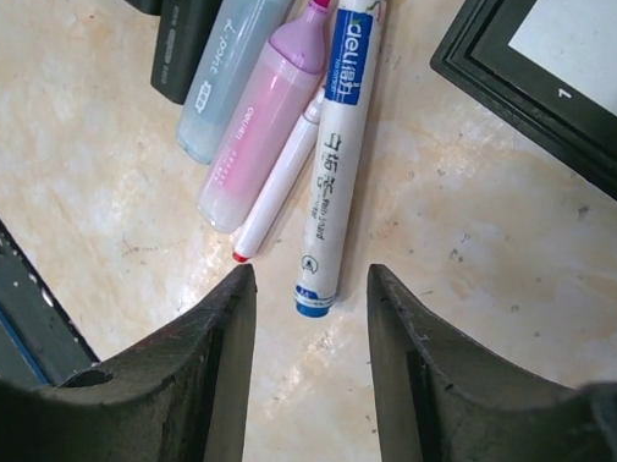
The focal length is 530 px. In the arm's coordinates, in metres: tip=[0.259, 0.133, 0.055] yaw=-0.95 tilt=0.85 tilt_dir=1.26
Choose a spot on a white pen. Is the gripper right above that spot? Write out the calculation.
White pen: pixel (359, 10)
Going straight down, the gripper lands at: (386, 238)
Error right in the picture ≈ -0.003 m
Error up in the picture ≈ 0.075 m
Picture right, in the arm's axes = (cos(yaw), sin(yaw)) = (cos(-0.95), sin(-0.95)) = (0.582, -0.813)
Picture up, in the arm's axes = (-sin(yaw), cos(yaw)) = (0.813, 0.582)
Move = error right × picture right + error up × picture up = -0.003 × (0.582, -0.813) + 0.075 × (0.813, 0.582) = (0.059, 0.046) m
New position = tip + move = (0.259, 0.133) + (0.059, 0.046) = (0.318, 0.179) m
Distance to move = √(0.059² + 0.046²) = 0.075 m
Lined up (within 0.02 m)? 0.075 ≥ 0.02, so no
